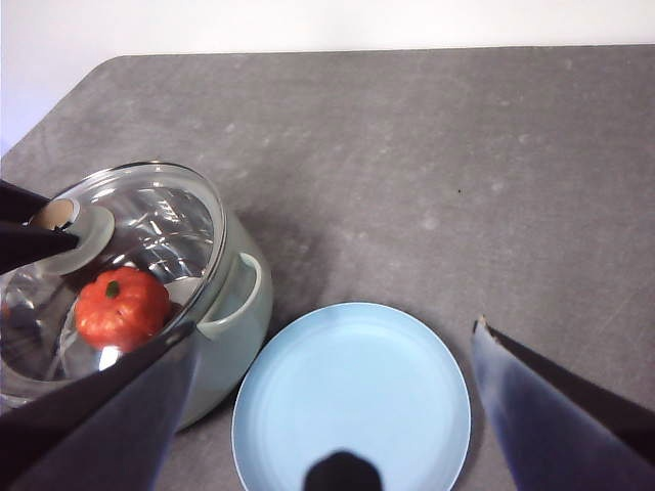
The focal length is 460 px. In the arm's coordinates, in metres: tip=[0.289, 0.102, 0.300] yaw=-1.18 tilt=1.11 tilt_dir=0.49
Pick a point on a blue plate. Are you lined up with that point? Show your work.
Blue plate: pixel (358, 378)
Spot straight below the gripper: below the picture
Gap right in the picture ≈ -0.029 m
Gap up in the picture ≈ 0.118 m
Picture right, in the arm's axes = (cos(yaw), sin(yaw)) = (cos(-1.18), sin(-1.18)) = (0.381, -0.925)
Picture up, in the arm's axes = (-sin(yaw), cos(yaw)) = (0.925, 0.381)
Move = gap right · picture right + gap up · picture up = -0.029 · (0.381, -0.925) + 0.118 · (0.925, 0.381) = (0.098, 0.072) m
Goal = tip + move = (0.289, 0.102) + (0.098, 0.072) = (0.387, 0.174) m
Distance to move = √(0.098² + 0.072²) = 0.122 m
Lined up (within 0.02 m)? 0.122 ≥ 0.02, so no
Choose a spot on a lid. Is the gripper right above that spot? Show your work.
Lid: pixel (150, 217)
Spot straight below the gripper: below the picture
Gap right in the picture ≈ -0.225 m
Gap up in the picture ≈ 0.267 m
Picture right, in the arm's axes = (cos(yaw), sin(yaw)) = (cos(-1.18), sin(-1.18)) = (0.381, -0.925)
Picture up, in the arm's axes = (-sin(yaw), cos(yaw)) = (0.925, 0.381)
Move = gap right · picture right + gap up · picture up = -0.225 · (0.381, -0.925) + 0.267 · (0.925, 0.381) = (0.161, 0.310) m
Goal = tip + move = (0.289, 0.102) + (0.161, 0.310) = (0.450, 0.412) m
Distance to move = √(0.161² + 0.310²) = 0.349 m
Lined up (within 0.02 m)? 0.349 ≥ 0.02, so no
